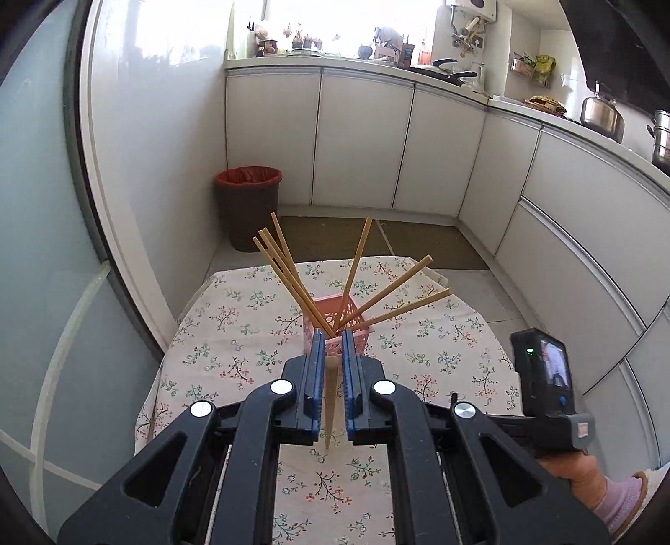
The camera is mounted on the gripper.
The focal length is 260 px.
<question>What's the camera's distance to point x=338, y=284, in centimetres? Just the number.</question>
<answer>51.4</answer>
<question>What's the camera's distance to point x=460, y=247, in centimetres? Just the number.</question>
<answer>122.0</answer>
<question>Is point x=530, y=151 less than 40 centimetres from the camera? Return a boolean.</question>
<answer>False</answer>
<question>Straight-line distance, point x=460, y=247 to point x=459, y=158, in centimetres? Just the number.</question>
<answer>46.0</answer>
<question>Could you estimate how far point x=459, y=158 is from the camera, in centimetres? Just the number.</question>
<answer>109.4</answer>
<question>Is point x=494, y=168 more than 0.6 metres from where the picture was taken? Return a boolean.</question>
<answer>True</answer>
